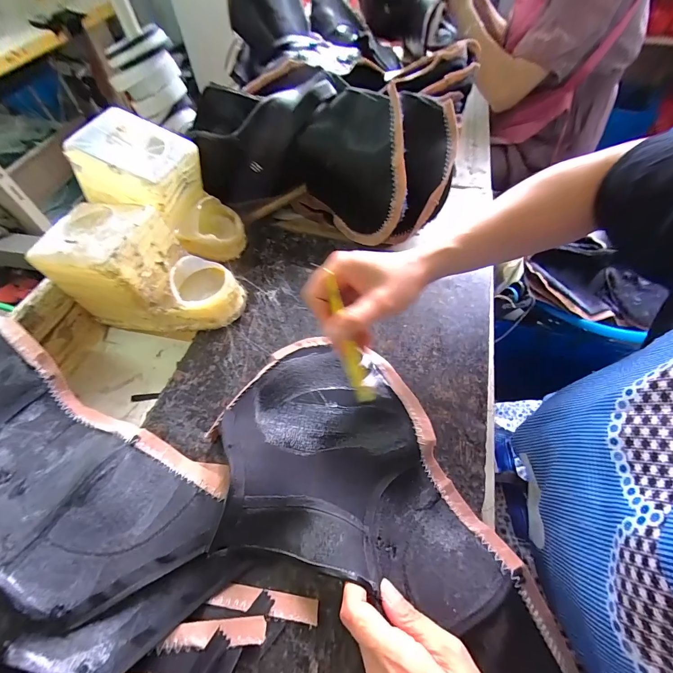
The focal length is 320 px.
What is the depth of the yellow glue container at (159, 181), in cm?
43.9
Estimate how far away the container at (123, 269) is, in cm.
39.7
